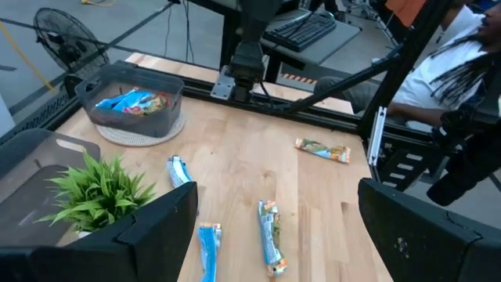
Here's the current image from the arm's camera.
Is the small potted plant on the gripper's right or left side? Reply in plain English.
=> Left for the small potted plant.
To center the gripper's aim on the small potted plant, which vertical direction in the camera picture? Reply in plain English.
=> In the picture, down.
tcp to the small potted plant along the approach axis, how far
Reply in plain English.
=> The small potted plant is 17.7 cm ahead.
